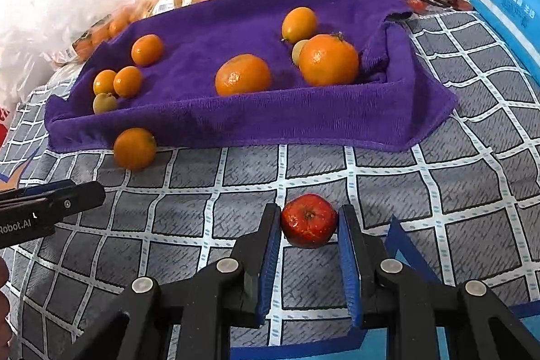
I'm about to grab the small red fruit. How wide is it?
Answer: about 2.3 centimeters
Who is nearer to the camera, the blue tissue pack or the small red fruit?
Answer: the small red fruit
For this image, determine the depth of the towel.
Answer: about 17.5 centimeters
